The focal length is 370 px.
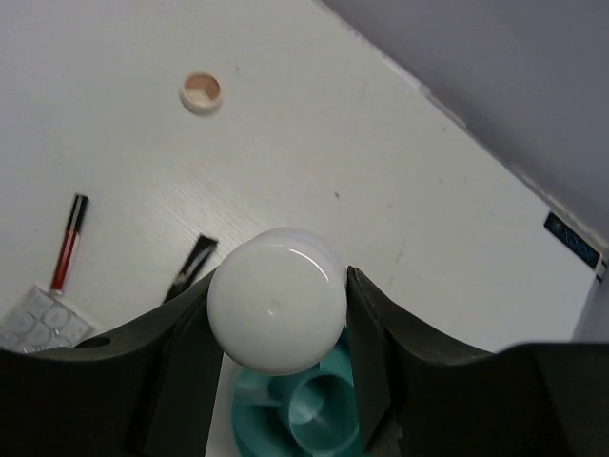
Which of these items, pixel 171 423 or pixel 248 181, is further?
pixel 248 181

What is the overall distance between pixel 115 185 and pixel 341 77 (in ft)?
1.068

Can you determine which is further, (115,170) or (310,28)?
(310,28)

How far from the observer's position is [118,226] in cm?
39.9

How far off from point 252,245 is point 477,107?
0.556 metres

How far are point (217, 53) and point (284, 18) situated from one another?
0.380ft

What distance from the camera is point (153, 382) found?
0.070 m

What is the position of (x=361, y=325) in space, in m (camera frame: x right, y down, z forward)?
(0.015, 0.025, 0.102)

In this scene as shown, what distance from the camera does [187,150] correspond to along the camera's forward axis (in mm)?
437

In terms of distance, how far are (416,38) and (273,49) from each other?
0.666ft

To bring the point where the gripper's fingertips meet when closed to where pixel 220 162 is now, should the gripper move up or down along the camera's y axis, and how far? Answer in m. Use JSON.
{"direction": "up", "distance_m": 0.102}

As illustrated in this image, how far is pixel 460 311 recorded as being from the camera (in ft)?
1.589

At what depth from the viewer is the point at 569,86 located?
17.86 inches

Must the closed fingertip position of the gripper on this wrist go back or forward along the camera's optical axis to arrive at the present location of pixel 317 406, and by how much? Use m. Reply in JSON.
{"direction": "forward", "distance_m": 0.164}

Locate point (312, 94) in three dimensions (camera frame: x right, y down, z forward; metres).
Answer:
(0.010, -0.187, 0.499)

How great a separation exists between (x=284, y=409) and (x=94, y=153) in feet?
1.102

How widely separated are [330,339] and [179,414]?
0.041m

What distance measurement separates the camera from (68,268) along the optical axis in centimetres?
37.6

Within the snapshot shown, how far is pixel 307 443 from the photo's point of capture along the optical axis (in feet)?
0.952

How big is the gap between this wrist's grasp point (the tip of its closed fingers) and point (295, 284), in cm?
4.9

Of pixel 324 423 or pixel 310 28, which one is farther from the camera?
pixel 310 28

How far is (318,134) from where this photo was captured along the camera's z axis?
0.488m

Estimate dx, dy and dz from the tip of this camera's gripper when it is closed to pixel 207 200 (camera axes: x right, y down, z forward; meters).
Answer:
(-0.106, -0.055, 0.281)

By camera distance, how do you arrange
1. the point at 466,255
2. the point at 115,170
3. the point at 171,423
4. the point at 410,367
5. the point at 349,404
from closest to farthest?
the point at 410,367, the point at 171,423, the point at 349,404, the point at 115,170, the point at 466,255

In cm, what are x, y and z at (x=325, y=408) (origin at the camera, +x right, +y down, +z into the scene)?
(1.8, 14.7, 31.3)

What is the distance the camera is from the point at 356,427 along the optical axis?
11.88 inches

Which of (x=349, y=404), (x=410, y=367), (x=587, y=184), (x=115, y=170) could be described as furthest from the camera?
(x=587, y=184)
